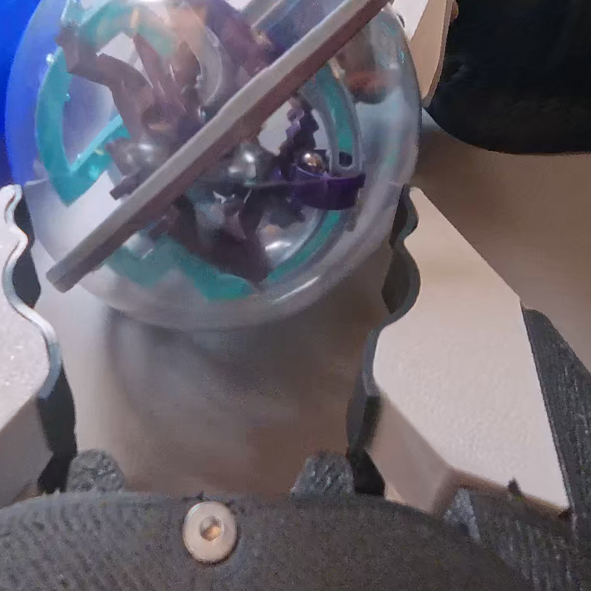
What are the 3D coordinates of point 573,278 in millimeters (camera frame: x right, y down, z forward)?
(140, -14, 269)

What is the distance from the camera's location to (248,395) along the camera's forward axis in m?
0.202

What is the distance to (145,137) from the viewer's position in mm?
101

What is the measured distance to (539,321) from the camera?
9.4 cm

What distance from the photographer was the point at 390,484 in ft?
0.270

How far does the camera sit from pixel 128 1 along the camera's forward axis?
0.100m

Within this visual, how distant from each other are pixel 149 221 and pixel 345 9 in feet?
0.207

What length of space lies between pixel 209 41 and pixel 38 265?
0.171 m

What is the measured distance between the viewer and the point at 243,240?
0.115 m

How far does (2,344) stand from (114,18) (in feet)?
0.278

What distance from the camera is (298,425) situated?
199mm

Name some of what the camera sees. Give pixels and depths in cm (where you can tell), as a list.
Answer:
- clear plastic maze sphere [211, 113]
- tan table [562, 241]: 28.5 cm
- small steel ball [311, 163]: 11.3 cm

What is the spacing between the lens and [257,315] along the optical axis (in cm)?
13.2

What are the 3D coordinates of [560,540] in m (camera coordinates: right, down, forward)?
(0.029, 0.027, 0.065)
